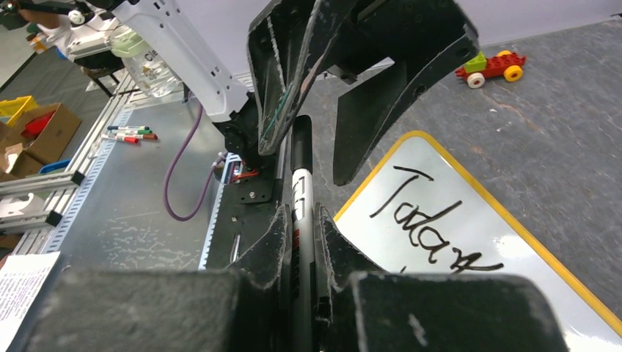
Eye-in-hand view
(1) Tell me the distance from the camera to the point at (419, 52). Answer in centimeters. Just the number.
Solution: 19.6
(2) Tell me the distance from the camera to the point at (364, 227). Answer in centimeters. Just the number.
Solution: 34.7
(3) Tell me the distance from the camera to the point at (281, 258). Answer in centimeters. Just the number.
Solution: 8.5
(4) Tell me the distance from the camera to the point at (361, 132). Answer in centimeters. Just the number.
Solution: 21.1
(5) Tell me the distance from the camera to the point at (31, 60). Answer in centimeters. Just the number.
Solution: 367.3
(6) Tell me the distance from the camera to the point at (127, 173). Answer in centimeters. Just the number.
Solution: 71.9
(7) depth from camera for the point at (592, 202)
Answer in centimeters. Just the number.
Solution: 42.2
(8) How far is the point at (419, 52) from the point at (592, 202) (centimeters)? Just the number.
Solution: 40.0
